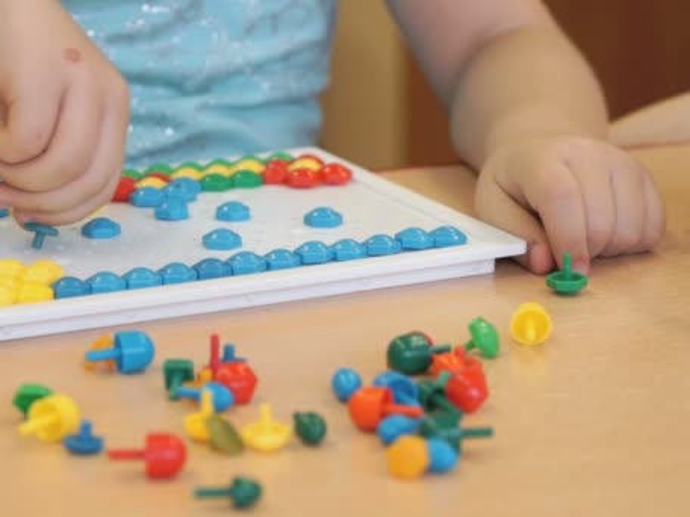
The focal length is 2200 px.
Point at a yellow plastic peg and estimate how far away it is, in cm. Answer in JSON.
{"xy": [52, 417], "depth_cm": 67.7}
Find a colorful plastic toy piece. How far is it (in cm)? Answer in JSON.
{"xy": [156, 455], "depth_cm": 64.8}
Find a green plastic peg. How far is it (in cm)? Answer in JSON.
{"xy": [451, 431], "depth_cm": 66.3}
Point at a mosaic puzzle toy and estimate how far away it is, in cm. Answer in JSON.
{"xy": [170, 245], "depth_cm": 84.7}
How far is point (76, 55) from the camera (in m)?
0.792
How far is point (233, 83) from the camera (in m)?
1.128
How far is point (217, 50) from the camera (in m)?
1.113
